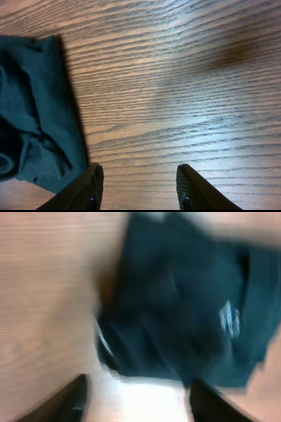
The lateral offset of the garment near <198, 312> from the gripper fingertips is 5.5cm right.
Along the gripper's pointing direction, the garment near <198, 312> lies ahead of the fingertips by 9.1cm.
